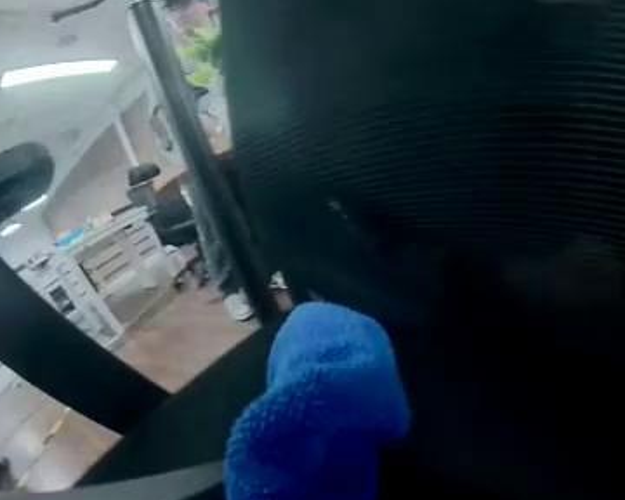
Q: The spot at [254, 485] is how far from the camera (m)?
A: 0.05 meters, roughly.
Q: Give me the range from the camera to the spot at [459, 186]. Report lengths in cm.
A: About 11 centimeters from the camera.
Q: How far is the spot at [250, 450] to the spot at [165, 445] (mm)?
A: Roughly 157 millimeters.
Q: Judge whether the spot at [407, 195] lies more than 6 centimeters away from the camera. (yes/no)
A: yes
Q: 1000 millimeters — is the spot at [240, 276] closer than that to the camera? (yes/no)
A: yes
